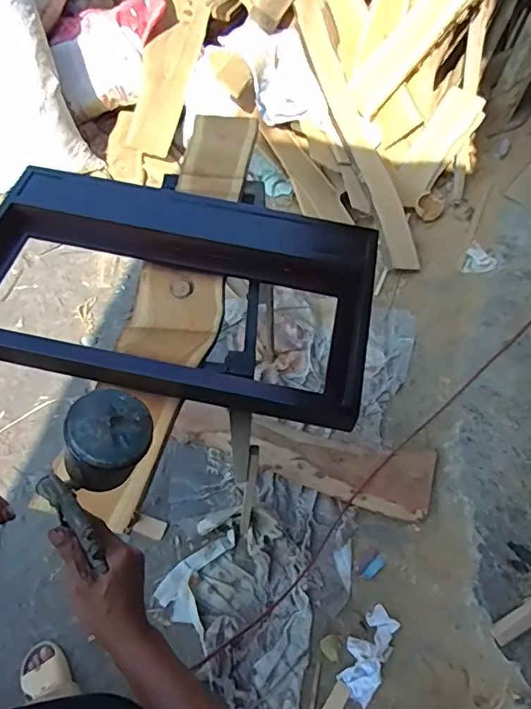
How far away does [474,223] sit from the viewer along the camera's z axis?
2197mm

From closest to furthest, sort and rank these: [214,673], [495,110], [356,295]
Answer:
1. [356,295]
2. [214,673]
3. [495,110]

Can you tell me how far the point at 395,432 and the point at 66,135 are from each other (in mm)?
1692

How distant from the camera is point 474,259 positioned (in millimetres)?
2100

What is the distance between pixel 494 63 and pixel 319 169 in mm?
873

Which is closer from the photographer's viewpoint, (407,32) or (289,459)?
(289,459)

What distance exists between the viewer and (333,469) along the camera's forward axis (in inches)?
62.00

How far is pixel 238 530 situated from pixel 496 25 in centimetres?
217.4

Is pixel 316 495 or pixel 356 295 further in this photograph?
pixel 316 495

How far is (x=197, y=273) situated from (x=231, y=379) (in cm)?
27.0

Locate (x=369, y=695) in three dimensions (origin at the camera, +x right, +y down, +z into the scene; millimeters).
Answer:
(268, 875, 1245)

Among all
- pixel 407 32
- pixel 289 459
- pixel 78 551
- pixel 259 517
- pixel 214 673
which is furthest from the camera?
pixel 407 32

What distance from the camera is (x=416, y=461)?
5.197 ft

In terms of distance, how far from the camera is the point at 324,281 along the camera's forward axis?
1.033 metres

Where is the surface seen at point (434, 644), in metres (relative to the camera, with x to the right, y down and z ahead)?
(0.447, 0.770, 1.311)

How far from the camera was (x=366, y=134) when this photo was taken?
2219mm

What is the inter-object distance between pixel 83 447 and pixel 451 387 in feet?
5.040

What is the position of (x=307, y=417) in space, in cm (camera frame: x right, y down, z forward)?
(7.0, 10.9, 86.4)

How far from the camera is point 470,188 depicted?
2.290m

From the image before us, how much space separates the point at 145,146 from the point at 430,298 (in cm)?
133.1

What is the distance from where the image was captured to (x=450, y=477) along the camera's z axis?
5.177 feet

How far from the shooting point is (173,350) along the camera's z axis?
920 millimetres
